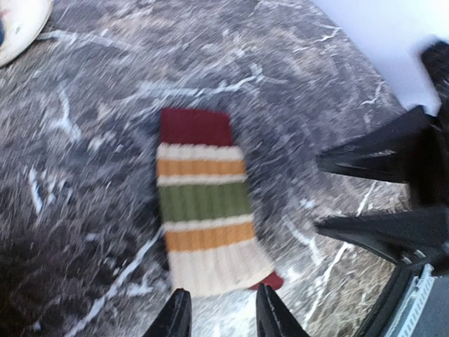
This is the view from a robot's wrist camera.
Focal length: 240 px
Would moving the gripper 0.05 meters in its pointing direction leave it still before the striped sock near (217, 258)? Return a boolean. True
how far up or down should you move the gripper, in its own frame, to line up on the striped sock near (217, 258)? 0.057 meters down
